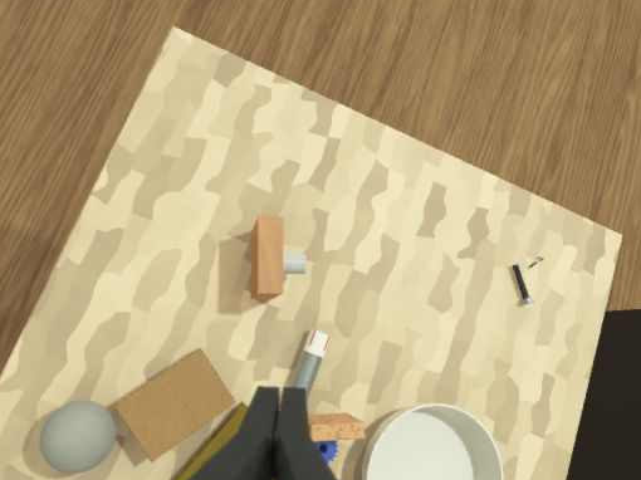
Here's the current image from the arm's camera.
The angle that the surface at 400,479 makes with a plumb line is 90°.
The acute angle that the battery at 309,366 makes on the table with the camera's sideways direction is 69°.
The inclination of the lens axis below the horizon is 73°.
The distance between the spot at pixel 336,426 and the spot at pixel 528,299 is 25.7 centimetres.
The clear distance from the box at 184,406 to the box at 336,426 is 6.4 centimetres.
